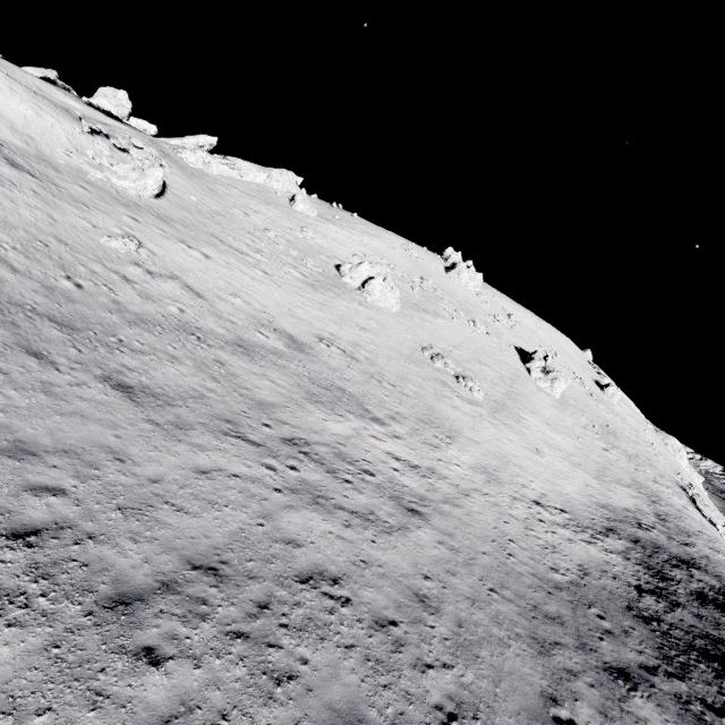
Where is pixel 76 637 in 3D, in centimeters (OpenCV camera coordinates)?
(-458, 440, 581)

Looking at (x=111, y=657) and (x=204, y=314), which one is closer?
(x=111, y=657)

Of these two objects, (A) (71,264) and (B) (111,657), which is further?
(A) (71,264)

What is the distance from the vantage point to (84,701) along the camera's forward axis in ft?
17.1

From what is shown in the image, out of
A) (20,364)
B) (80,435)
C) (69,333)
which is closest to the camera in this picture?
(80,435)

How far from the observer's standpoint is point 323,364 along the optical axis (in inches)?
843

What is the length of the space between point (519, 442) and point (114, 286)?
2789 cm

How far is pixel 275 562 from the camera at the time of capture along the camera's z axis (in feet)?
29.7

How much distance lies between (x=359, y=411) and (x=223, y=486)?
31.9 feet

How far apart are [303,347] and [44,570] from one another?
53.2ft

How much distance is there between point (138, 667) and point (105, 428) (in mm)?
6098

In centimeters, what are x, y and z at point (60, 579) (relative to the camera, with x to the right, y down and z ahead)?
(-530, 381, 637)

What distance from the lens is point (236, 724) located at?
19.2ft

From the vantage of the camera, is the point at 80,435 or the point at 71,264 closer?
the point at 80,435

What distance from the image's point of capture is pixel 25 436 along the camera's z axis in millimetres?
8359

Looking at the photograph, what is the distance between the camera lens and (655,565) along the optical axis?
21.1 meters

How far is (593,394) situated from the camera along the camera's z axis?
56.4 metres

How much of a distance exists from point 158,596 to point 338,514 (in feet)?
19.2

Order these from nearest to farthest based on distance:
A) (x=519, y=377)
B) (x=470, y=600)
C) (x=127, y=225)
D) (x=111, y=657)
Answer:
(x=111, y=657) < (x=470, y=600) < (x=127, y=225) < (x=519, y=377)

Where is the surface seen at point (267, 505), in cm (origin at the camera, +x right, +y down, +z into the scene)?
(-278, 421, 1064)

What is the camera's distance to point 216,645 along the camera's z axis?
22.1 ft

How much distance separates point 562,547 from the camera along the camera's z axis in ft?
60.2

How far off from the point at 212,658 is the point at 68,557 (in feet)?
10.6
